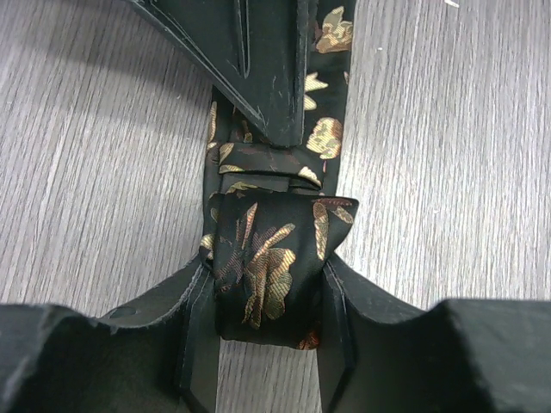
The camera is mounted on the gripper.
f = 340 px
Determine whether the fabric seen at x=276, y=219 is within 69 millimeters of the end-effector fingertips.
Yes.
